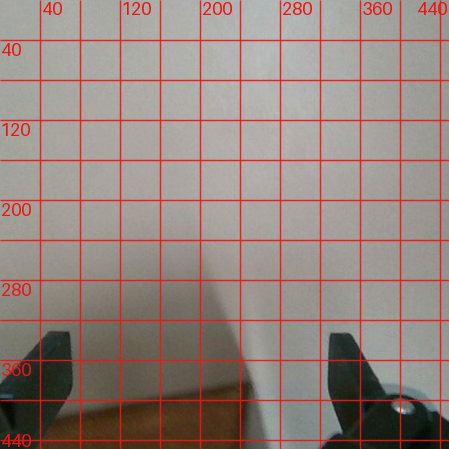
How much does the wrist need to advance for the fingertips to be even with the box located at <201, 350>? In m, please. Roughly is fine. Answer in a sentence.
Along the tool axis, the box located at <201, 350> sits beyond the tool tip by 0.29 metres.
